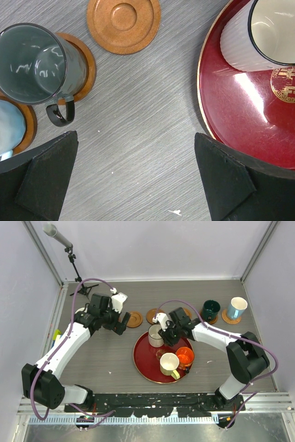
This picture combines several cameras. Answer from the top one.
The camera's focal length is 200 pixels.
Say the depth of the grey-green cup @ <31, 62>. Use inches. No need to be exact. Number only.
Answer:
11
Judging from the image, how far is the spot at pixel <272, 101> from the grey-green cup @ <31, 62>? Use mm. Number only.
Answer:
363
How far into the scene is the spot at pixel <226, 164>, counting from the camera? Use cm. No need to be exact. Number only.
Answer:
10
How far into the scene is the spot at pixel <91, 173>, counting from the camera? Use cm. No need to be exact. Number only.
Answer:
33
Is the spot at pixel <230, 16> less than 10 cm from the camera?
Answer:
No.
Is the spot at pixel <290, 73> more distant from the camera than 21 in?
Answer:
No.
